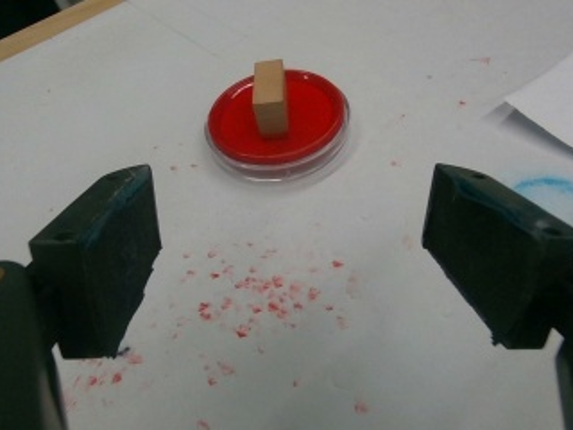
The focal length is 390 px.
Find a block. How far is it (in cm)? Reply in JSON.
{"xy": [271, 97], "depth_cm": 18.6}
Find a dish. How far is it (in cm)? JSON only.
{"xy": [314, 117], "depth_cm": 20.9}
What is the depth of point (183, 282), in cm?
17.6
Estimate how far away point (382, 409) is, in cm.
13.4
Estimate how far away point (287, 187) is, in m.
0.201
